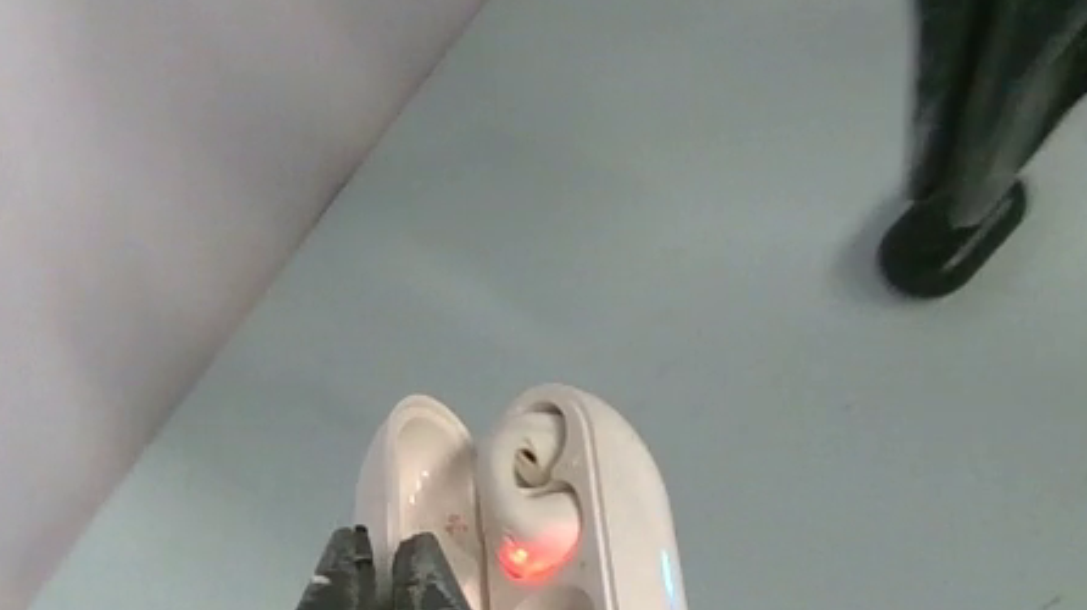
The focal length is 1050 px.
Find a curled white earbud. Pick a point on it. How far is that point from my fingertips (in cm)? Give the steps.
Where the fingertips would meet: pixel (393, 561), depth ≈ 14.9 cm
Curled white earbud: pixel (530, 498), depth ≈ 15.5 cm
Ahead = object depth - fingertip depth = 15.5 - 14.9 = 0.6 cm
Right of the fingertips ≈ 2.0 cm
Down from the fingertips ≈ -0.8 cm
Total distance = √(ahead² + right² + down²) = √(0.6² + 2.0² + (-0.8)²) = 2.2 cm
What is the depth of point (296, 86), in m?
0.63
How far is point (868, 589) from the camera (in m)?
0.39
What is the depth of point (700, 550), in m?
0.43
